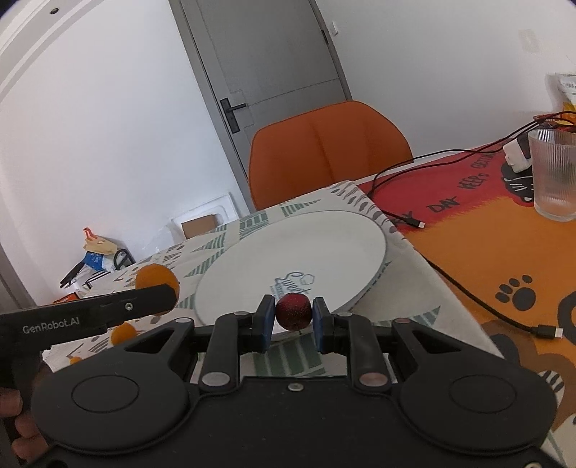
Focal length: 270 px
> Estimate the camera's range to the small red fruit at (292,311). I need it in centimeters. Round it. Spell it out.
thirteen centimetres
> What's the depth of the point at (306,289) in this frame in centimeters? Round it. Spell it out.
twenty-seven centimetres
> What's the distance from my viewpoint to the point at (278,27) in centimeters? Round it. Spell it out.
one hundred thirty centimetres
